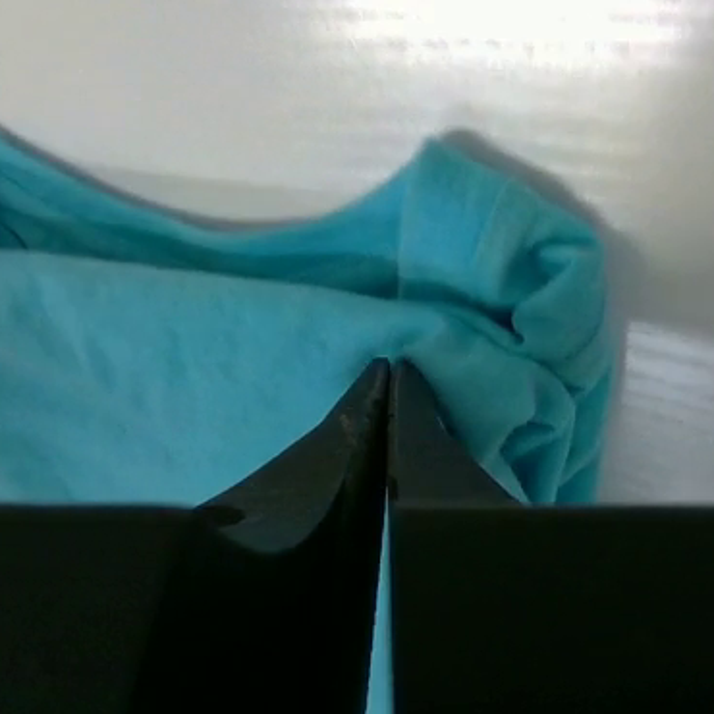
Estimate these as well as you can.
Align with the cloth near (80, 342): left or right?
Left
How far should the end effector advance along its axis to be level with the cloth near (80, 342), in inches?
1.0 inches
